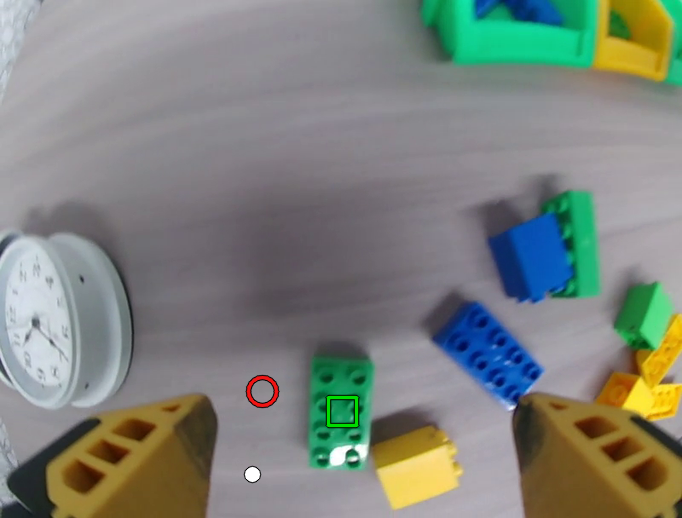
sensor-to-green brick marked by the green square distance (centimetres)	16.8
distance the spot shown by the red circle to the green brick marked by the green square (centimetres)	4.9
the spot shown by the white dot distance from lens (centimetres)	17.7
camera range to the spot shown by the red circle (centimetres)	18.5
